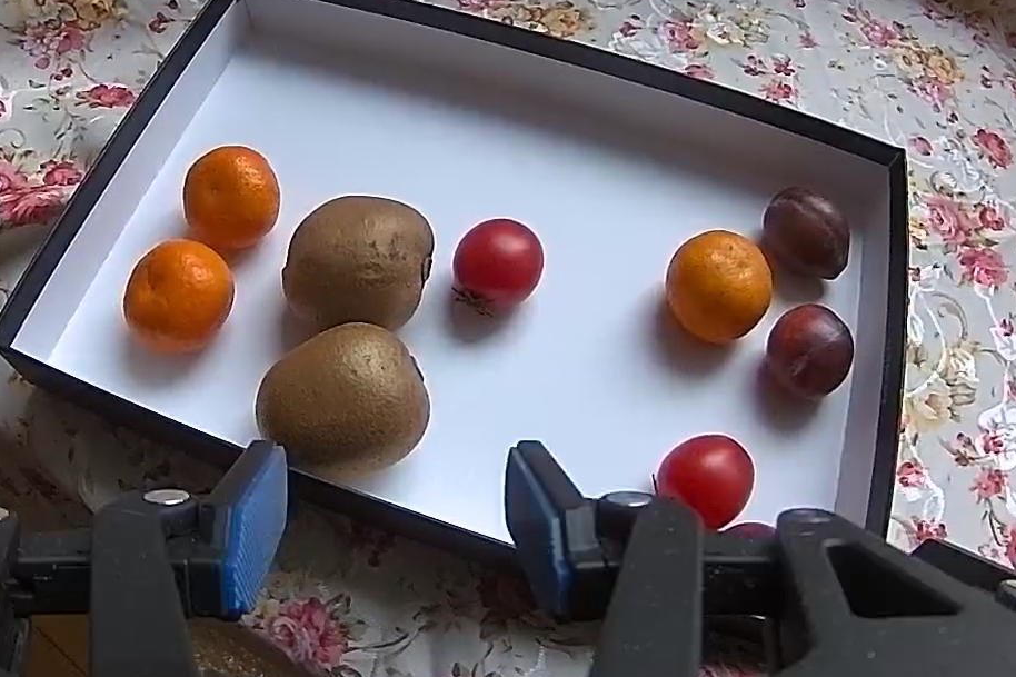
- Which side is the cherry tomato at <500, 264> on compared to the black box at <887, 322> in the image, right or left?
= left
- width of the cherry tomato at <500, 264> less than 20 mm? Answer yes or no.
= no
